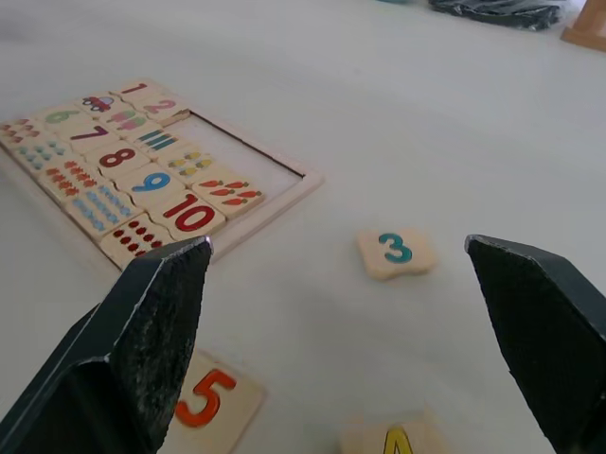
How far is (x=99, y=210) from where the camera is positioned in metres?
0.199

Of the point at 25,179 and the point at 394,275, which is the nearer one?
the point at 394,275

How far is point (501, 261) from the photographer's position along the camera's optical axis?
8.6cm

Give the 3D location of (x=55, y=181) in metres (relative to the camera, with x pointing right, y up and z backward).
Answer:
(-0.144, 0.025, -0.213)

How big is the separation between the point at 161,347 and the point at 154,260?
1.7 centimetres

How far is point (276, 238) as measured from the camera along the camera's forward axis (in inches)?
7.72

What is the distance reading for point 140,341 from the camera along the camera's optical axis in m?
0.063

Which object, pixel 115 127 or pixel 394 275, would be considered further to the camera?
pixel 115 127

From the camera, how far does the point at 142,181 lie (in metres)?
0.216

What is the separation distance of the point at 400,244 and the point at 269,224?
70mm

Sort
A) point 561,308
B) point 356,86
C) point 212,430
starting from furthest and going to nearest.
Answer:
point 356,86, point 212,430, point 561,308

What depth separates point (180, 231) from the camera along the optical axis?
7.49 inches

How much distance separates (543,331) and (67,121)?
297 mm

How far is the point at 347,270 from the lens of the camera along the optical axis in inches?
7.21

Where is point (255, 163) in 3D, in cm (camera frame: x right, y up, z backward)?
(-3.1, 4.0, -24.0)

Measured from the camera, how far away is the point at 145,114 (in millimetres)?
269

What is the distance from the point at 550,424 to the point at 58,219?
22.2cm

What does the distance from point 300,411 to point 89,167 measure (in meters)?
0.186

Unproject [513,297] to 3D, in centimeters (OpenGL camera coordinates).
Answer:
(4.7, -1.6, -8.1)

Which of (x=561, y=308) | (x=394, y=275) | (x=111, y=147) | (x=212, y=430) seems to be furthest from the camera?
(x=111, y=147)

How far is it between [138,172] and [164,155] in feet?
0.070

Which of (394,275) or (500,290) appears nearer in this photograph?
(500,290)

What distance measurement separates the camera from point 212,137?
0.257m
